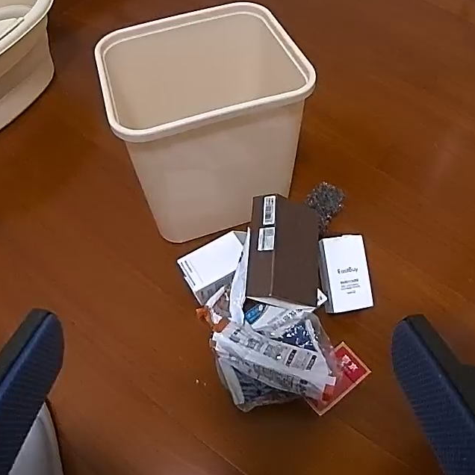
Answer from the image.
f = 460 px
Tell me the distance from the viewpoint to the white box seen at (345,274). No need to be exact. 56 centimeters.
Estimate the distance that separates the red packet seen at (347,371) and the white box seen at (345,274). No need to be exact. 12 centimeters.
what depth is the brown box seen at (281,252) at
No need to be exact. 55 centimeters.
